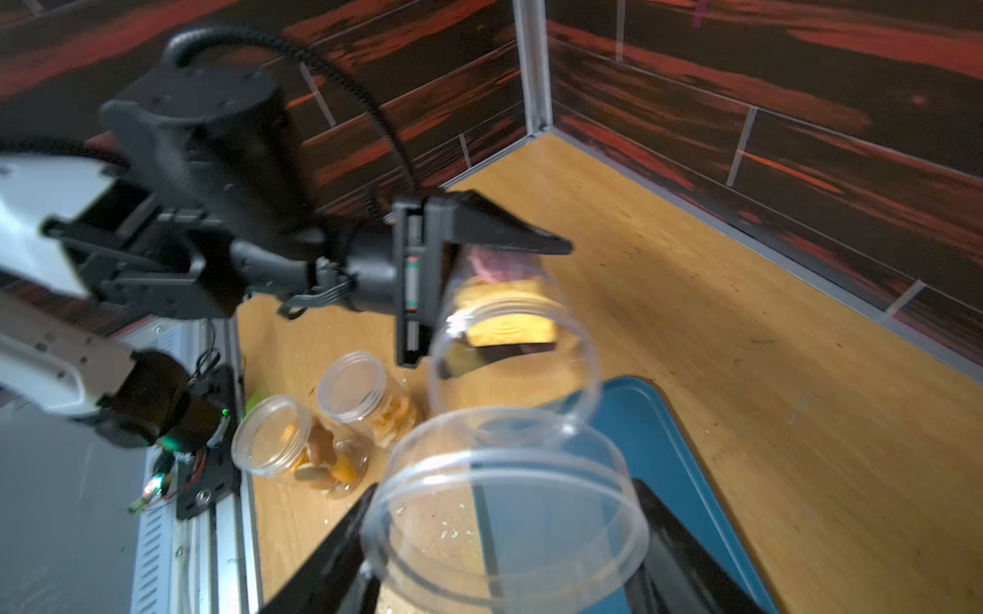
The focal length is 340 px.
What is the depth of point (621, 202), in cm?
58.4
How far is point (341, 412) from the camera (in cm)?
32.0
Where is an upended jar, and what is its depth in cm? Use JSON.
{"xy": [298, 451], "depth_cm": 32.1}
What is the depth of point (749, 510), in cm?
31.4
